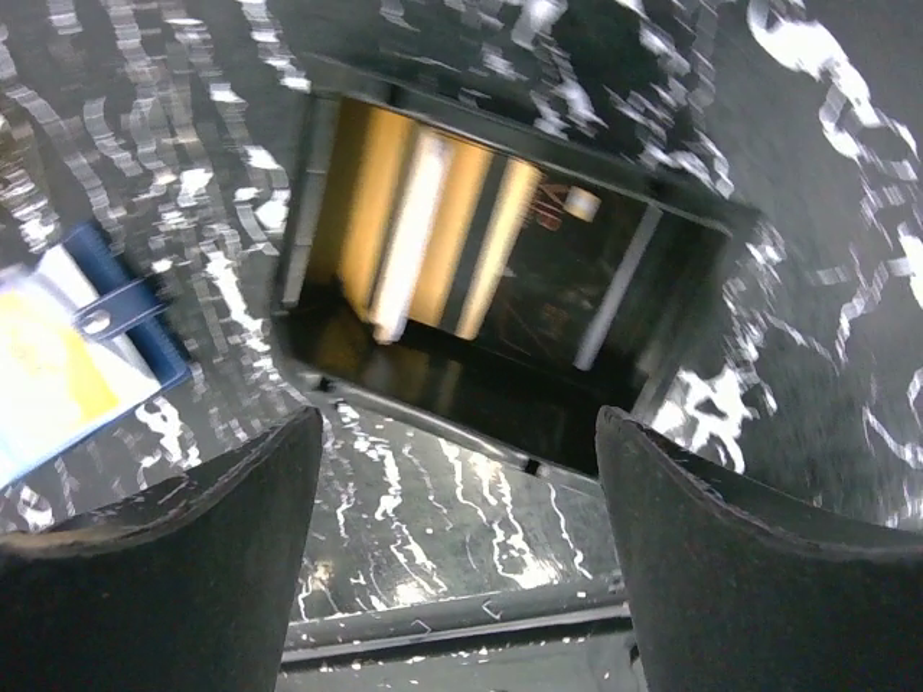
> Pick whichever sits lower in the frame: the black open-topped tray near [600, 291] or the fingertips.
The fingertips.
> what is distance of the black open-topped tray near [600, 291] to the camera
10.5 in.
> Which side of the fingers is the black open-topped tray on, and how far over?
Right 2.6 in.
